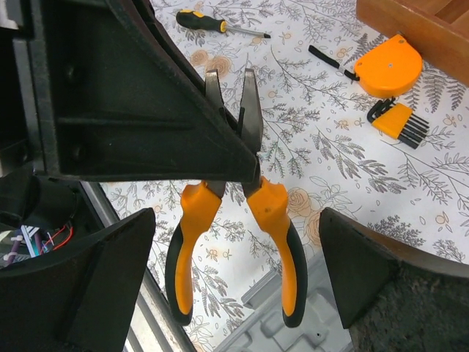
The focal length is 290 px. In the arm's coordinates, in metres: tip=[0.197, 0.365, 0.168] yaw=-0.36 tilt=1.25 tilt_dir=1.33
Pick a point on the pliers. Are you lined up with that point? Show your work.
Pliers: at (266, 197)
Where the gripper would land if it went straight down: (235, 215)
Gap right in the image: about 0.018 m
Gap up in the image: about 0.005 m
Image right, in the arm's axes = (cos(yaw), sin(yaw)) = (cos(-0.36), sin(-0.36)) = (0.936, -0.352)
Image up, in the arm's axes = (-sin(yaw), cos(yaw)) = (0.352, 0.936)
Move = gap right * image right + gap up * image up = 0.018 * (0.936, -0.352) + 0.005 * (0.352, 0.936) = (0.019, -0.002) m
Goal = tip + move = (0.197, 0.365) + (0.019, -0.002) = (0.216, 0.363) m
Length of the move = sqrt(0.019^2 + (-0.002)^2) = 0.019 m
Lined up (within 0.02 m)? 0.019 < 0.02, so yes
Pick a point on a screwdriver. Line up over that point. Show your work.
Screwdriver: at (193, 20)
Where the gripper would land if it went straight down: (235, 215)
Gap right in the image: about -0.115 m
Gap up in the image: about 0.328 m
Image right, in the arm's axes = (cos(yaw), sin(yaw)) = (cos(-0.36), sin(-0.36)) = (0.936, -0.352)
Image up, in the arm's axes = (-sin(yaw), cos(yaw)) = (0.352, 0.936)
Move = gap right * image right + gap up * image up = -0.115 * (0.936, -0.352) + 0.328 * (0.352, 0.936) = (0.008, 0.347) m
Goal = tip + move = (0.197, 0.365) + (0.008, 0.347) = (0.205, 0.712) m
Length of the move = sqrt(0.008^2 + 0.347^2) = 0.347 m
Already lined up (within 0.02 m)? 0.347 >= 0.02, so no
